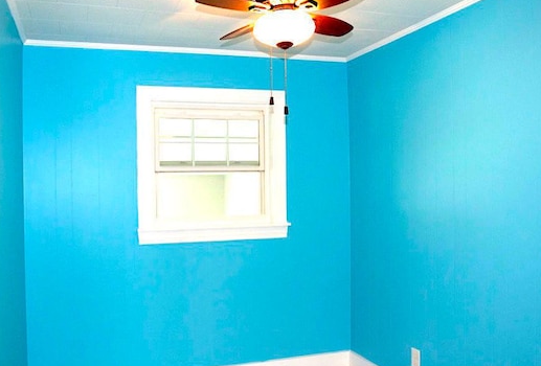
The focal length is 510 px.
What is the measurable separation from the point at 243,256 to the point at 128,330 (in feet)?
3.27

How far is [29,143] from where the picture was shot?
3390 millimetres

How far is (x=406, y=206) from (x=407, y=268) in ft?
1.37

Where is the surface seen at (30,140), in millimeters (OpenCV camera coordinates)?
(-1628, -288, 3393)

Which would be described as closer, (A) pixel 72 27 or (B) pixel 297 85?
(A) pixel 72 27

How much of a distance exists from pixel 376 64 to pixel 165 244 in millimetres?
2041

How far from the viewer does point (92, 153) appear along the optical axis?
11.6 ft

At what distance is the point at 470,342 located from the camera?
2.96m

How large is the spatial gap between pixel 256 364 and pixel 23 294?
5.84ft

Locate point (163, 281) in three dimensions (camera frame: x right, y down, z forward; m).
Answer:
(-0.78, 0.72, 3.69)

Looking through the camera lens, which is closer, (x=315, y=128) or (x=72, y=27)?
(x=72, y=27)

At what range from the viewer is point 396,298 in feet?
11.8

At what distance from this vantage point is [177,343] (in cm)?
372

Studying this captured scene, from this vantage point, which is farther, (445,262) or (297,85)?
(297,85)

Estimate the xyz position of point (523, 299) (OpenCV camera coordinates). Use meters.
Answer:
(1.27, 0.59, 2.61)

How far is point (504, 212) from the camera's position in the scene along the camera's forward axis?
8.92ft

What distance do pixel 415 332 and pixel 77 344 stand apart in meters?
2.31

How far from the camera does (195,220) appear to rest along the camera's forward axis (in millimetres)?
3874

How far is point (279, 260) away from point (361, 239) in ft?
2.18

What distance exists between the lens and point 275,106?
401cm

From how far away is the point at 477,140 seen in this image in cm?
289
